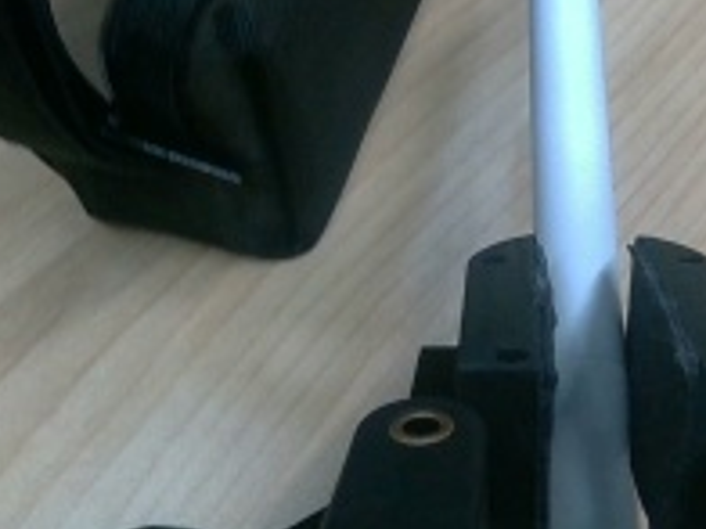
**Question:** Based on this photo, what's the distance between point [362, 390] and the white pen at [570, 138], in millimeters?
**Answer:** 69 millimetres

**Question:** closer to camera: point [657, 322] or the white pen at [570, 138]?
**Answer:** point [657, 322]

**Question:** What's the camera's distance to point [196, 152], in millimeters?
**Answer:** 143 millimetres

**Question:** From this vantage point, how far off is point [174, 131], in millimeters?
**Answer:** 139 millimetres

